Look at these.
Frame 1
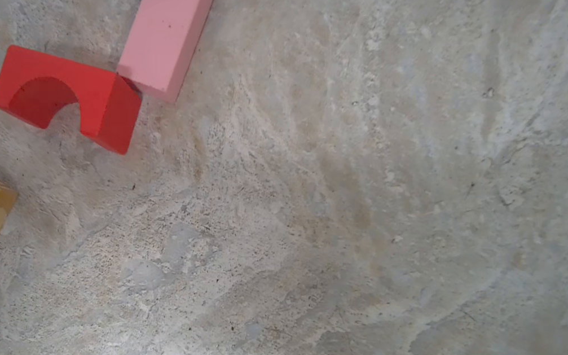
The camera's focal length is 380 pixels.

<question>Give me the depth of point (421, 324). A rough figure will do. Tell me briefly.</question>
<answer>Its depth is about 175 millimetres.</answer>
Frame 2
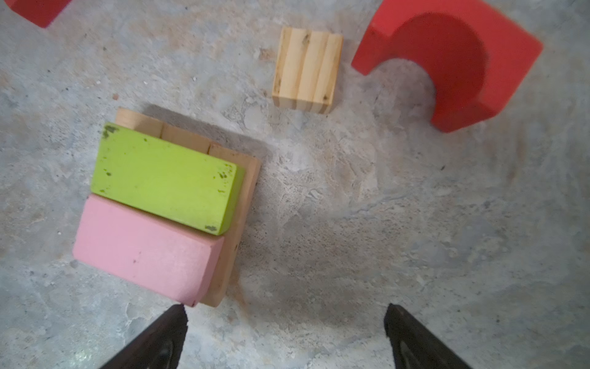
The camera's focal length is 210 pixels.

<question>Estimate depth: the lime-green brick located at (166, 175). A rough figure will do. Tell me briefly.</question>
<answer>Close to 89 millimetres.</answer>
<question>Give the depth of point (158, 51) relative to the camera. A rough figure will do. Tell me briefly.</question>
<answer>Approximately 114 millimetres.</answer>
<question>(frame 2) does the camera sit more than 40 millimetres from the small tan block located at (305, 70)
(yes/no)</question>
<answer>Yes.</answer>
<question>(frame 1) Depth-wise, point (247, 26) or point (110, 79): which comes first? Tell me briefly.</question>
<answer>The closer one is point (110, 79).</answer>
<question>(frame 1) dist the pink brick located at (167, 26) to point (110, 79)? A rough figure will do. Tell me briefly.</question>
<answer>Around 40 millimetres, point to point.</answer>
